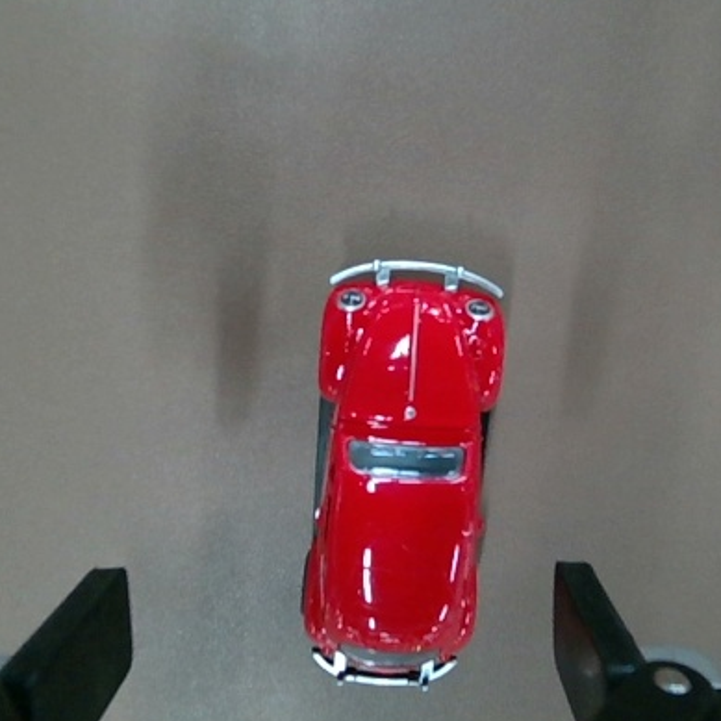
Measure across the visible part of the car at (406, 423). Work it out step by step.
Real size ≈ 11.6 cm
Edges: (388, 684), (418, 263)
Size in pixels = √((418 − 388)² + (684 − 263)²) = 422 px
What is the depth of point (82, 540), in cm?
20.2
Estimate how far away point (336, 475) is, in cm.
17.3
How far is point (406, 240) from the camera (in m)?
0.189
